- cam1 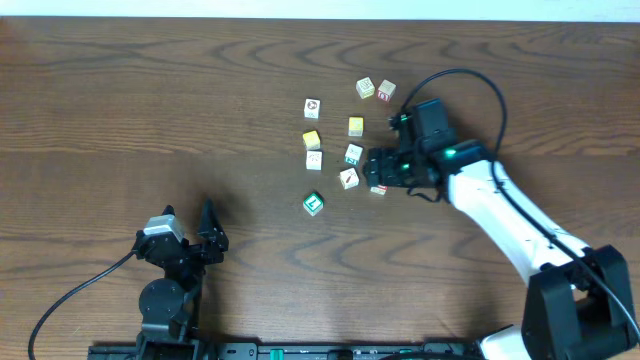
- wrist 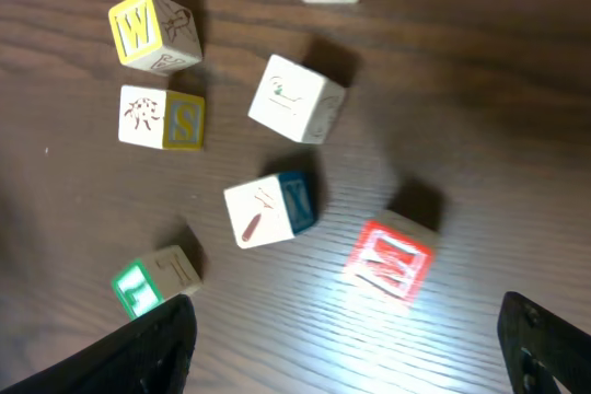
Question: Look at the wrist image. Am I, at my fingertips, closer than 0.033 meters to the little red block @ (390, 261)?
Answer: no

